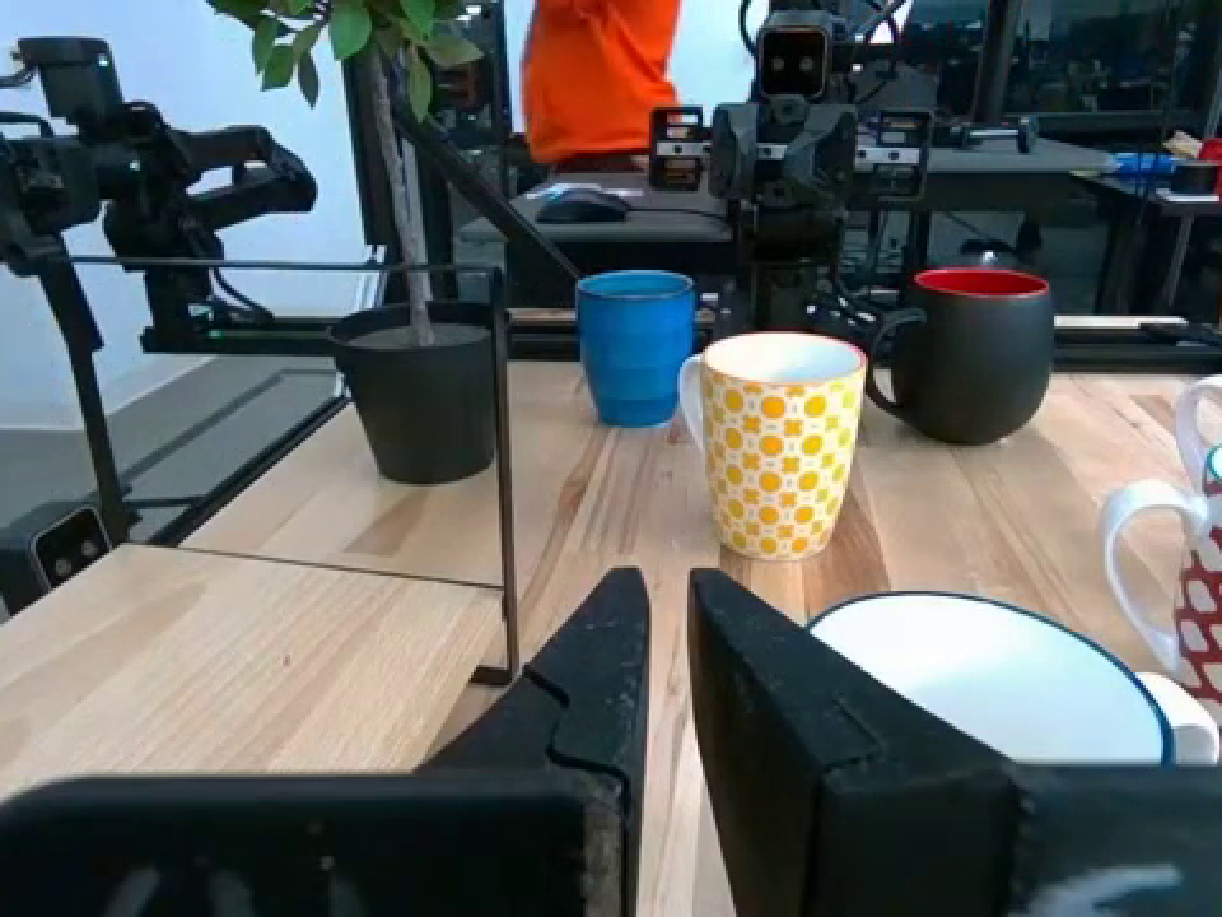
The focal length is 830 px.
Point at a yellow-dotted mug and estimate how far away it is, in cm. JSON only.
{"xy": [770, 385], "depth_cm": 39.8}
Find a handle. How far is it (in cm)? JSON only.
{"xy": [1149, 495], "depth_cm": 31.0}
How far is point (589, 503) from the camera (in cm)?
51.7
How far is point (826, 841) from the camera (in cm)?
6.1
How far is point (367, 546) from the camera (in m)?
0.474
